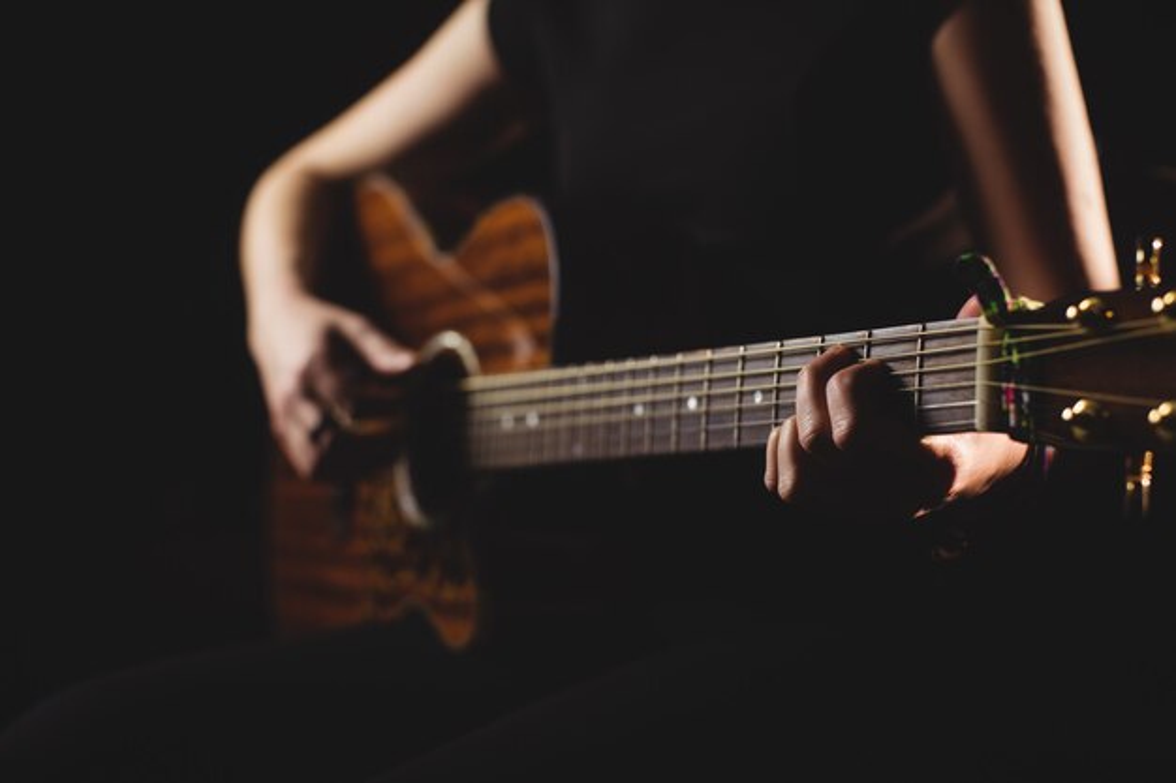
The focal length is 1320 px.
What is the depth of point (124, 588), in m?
1.324
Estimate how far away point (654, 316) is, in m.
0.811
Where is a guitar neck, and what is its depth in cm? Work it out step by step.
Pixel: (705, 399)
Edges: (468, 429), (979, 361)
Apparent span = √((979 − 468)² + (429 − 361)²) = 516 px
Real span ≈ 28.3 cm
Depth = focal length × real span ÷ apparent span = 1320 × 28.3 ÷ 516 = 72.4 cm
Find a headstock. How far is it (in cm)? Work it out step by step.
Pixel: (1094, 374)
Edges: (1126, 513), (1141, 243)
Apparent span = √((1141 − 1126)² + (513 − 243)²) = 270 px
Real span ≈ 11.5 cm
Depth = focal length × real span ÷ apparent span = 1320 × 11.5 ÷ 270 = 56.2 cm
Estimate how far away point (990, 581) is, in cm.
71.4
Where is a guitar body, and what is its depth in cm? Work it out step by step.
Pixel: (369, 517)
Edges: (342, 626), (496, 205)
Apparent span = √((496 − 342)² + (626 − 205)²) = 448 px
Real span ≈ 36.1 cm
Depth = focal length × real span ÷ apparent span = 1320 × 36.1 ÷ 448 = 106.4 cm
